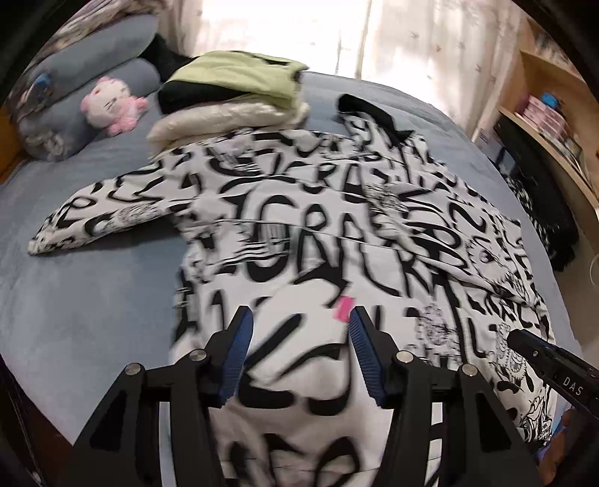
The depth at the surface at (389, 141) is forty-seven centimetres.
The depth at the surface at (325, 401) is fifteen centimetres.
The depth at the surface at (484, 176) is fifty-three centimetres.
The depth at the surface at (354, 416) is fifteen centimetres.
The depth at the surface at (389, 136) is forty-seven centimetres.
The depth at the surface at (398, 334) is twenty-one centimetres.
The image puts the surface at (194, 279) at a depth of twenty-one centimetres.
